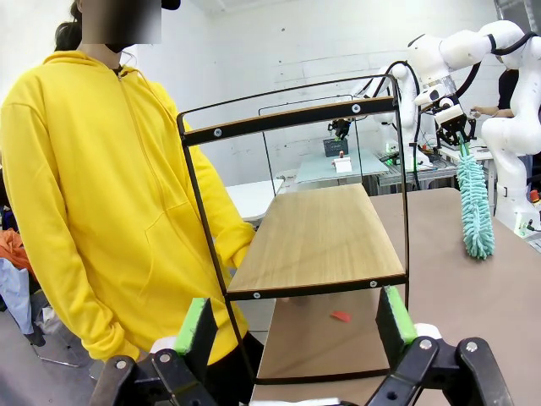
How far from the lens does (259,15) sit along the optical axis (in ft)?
9.58

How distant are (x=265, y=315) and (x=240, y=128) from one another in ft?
5.96

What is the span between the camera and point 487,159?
161.2 centimetres

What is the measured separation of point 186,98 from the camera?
92.10 inches

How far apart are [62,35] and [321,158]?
7.045 feet

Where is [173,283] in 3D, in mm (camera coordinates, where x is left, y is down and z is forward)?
(172, 108, 482)

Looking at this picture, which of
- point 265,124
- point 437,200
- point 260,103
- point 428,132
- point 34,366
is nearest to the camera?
point 265,124

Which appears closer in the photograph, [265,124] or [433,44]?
[265,124]

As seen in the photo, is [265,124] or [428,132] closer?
[265,124]

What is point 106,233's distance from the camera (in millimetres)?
408

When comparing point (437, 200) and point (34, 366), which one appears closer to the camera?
point (437, 200)

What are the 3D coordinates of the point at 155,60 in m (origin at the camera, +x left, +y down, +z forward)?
(0.861, -1.121, 1.849)

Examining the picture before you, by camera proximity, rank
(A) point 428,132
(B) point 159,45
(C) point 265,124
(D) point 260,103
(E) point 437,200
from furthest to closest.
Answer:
(D) point 260,103 → (A) point 428,132 → (B) point 159,45 → (E) point 437,200 → (C) point 265,124

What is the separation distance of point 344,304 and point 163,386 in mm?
482

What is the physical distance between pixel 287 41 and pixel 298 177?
1990 mm

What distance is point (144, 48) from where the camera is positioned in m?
1.71

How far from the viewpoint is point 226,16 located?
2946mm

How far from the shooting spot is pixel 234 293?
335 millimetres

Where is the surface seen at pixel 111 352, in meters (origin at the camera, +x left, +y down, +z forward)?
(0.252, 0.203, 0.388)

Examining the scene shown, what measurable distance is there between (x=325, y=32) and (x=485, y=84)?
204.9 centimetres

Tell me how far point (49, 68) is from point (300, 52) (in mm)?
3209

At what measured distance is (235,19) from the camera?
2955 millimetres

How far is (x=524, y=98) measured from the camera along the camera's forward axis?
2.099ft
